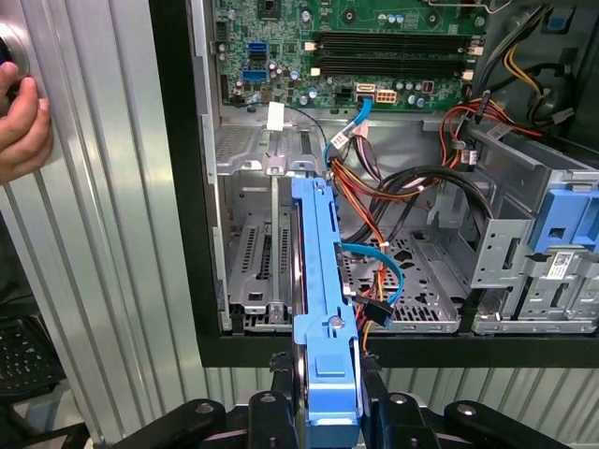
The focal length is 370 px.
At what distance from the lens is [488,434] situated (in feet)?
0.321

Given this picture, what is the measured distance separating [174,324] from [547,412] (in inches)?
24.59

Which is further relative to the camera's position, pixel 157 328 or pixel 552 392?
pixel 552 392

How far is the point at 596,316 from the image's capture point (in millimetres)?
307

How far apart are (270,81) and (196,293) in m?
0.209

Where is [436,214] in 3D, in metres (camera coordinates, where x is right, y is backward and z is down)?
(0.141, -0.380, -0.015)

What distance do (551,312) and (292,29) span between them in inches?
13.09

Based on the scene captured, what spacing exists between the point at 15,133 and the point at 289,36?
10.95 inches

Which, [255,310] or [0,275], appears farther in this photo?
[0,275]

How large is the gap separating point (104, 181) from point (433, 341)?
383 mm

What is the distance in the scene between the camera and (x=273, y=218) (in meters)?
0.271

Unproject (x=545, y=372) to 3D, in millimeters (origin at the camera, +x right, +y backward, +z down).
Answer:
(382, -568, 223)

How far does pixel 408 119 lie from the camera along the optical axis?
15.01 inches

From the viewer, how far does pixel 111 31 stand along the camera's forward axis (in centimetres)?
35.0

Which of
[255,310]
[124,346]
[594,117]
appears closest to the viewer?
[255,310]

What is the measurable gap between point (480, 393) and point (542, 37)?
1.671 ft

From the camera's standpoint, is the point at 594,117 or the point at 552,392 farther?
the point at 552,392

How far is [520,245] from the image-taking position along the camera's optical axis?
0.901 feet

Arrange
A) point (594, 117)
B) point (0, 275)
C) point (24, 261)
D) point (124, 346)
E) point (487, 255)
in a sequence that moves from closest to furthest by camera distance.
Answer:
point (487, 255) → point (594, 117) → point (24, 261) → point (124, 346) → point (0, 275)

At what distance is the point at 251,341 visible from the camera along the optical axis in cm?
30.0

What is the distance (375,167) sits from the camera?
0.378 meters

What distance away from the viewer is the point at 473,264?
0.946 ft

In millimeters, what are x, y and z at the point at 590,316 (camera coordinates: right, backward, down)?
(244, -307, 73)
